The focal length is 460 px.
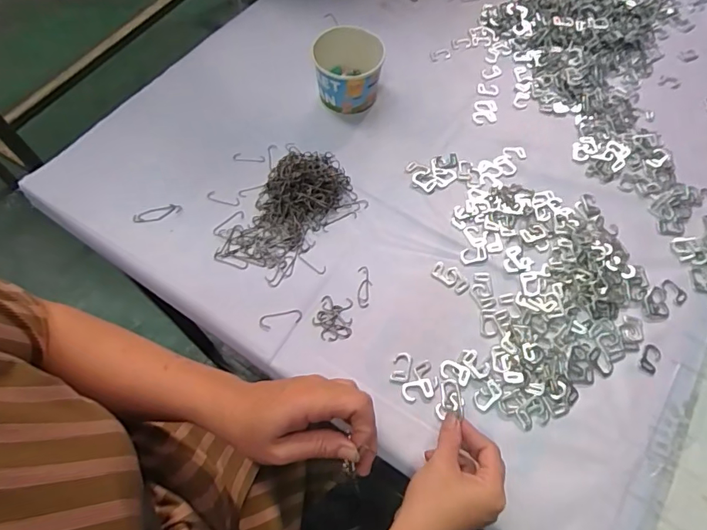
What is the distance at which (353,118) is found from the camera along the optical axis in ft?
2.094

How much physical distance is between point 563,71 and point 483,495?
23.19 inches

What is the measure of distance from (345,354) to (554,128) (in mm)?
432

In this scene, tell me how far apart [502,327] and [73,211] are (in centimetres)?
51.6

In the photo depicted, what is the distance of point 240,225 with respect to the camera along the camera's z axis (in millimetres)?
559

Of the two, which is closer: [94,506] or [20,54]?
[94,506]

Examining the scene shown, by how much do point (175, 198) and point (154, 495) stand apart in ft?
1.094

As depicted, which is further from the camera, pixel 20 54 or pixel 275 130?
pixel 20 54

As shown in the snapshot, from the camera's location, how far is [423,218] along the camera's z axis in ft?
1.857

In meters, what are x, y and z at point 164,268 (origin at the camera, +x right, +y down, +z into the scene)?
(-0.211, 0.004, 0.529)

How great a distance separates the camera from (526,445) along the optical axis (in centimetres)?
44.7

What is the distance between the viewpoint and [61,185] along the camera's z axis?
1.921ft

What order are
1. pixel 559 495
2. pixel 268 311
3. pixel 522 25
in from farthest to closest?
1. pixel 522 25
2. pixel 268 311
3. pixel 559 495

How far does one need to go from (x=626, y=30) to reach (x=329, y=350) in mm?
661

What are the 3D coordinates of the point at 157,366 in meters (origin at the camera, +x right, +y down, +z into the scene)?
(-0.159, 0.082, 0.383)

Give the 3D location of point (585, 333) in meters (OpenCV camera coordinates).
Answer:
(0.251, 0.074, 0.492)

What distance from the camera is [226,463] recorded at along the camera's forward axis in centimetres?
48.0

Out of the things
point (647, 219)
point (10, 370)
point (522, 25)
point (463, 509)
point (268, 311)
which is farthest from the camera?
point (522, 25)

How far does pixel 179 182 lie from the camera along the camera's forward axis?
59.2 cm

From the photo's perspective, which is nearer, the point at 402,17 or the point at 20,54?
the point at 402,17

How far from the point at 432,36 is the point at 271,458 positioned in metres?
0.652

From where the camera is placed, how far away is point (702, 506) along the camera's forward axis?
16.61 inches

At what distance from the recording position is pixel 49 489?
25.8 cm
